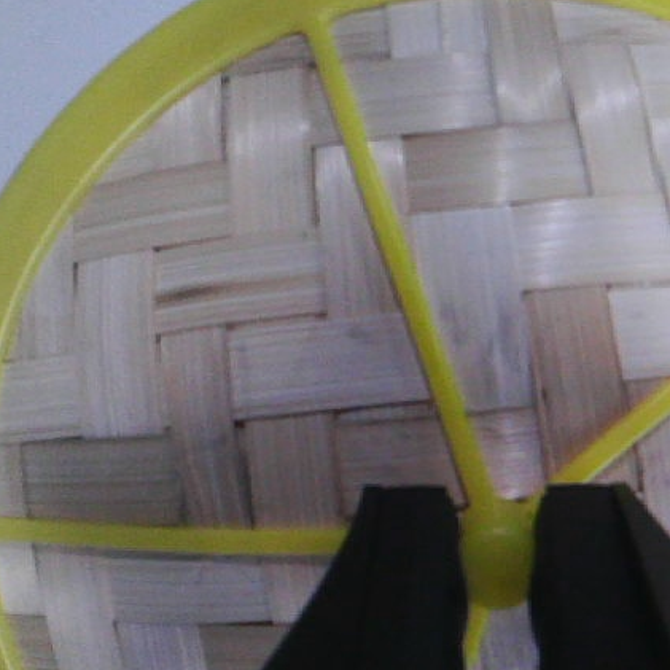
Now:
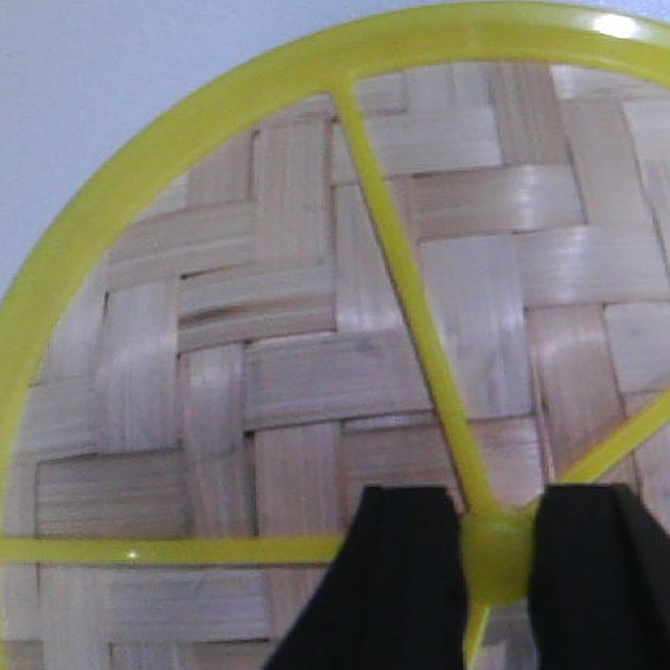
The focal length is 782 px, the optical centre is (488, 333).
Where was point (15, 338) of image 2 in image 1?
out of view
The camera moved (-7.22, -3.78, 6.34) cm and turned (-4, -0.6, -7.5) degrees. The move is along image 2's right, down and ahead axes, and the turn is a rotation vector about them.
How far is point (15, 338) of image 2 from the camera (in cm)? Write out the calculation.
Same point in image 1: out of view, so can't triangulate
Depth ≈ 14.5 cm
